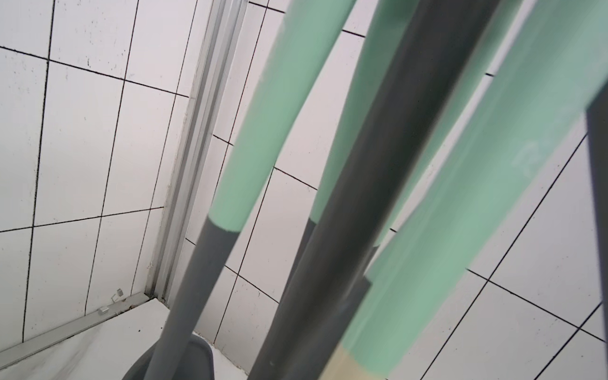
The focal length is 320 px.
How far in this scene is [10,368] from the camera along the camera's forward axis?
27.5 cm

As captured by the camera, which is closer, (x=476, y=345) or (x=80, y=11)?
(x=80, y=11)

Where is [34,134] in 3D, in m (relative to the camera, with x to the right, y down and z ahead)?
(-0.265, -0.051, 0.287)

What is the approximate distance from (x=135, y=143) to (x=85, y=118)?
77 millimetres

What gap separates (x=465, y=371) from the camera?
359mm

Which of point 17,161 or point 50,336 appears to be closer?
point 17,161

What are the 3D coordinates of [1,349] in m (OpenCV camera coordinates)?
(-0.352, 0.172, 0.311)

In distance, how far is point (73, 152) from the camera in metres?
0.33

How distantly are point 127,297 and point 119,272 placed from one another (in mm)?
45

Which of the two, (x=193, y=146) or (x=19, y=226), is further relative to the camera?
(x=193, y=146)

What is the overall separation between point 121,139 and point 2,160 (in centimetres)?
13.0

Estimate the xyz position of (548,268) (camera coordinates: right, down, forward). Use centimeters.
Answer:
(23.2, 7.3, 32.7)

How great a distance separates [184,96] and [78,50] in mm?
154

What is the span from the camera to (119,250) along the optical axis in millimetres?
445

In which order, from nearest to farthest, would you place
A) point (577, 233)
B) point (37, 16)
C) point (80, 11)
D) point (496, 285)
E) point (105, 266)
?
point (37, 16) < point (80, 11) < point (577, 233) < point (496, 285) < point (105, 266)

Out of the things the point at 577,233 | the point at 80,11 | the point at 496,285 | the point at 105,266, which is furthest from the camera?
the point at 105,266

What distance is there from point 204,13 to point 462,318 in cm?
46.5

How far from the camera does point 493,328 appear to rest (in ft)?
1.14

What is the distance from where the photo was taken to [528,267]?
1.092 feet

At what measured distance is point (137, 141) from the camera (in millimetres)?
406

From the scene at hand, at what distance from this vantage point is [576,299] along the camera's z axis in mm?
320

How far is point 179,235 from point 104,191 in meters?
0.14

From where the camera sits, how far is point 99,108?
0.34 m
